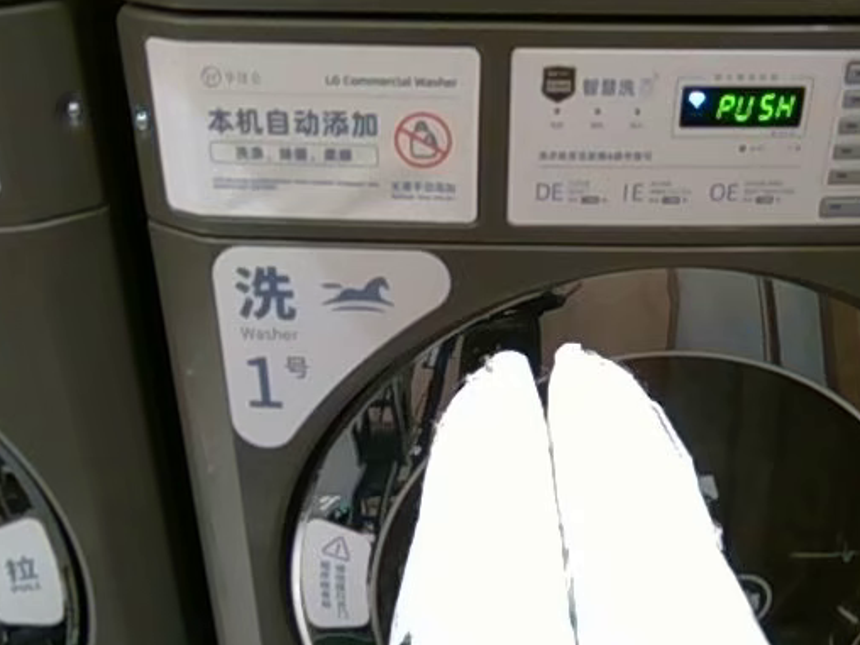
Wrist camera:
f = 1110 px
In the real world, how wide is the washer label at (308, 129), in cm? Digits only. 10.1
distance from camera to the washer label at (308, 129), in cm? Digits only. 63.5
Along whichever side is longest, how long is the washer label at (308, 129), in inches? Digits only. 7.4
